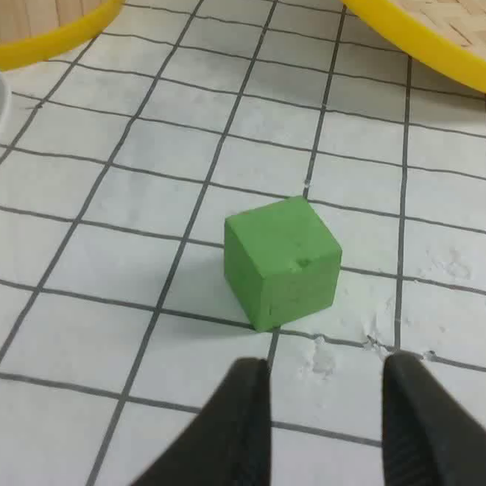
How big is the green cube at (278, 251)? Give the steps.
Physical span ≈ 4.7 cm
Edge pixels: (261, 207), (304, 317)
Span in the image = √((304 - 261)² + (317 - 207)²) = 118 px
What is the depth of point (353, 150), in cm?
35.0
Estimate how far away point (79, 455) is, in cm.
21.7
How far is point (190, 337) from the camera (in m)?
0.25
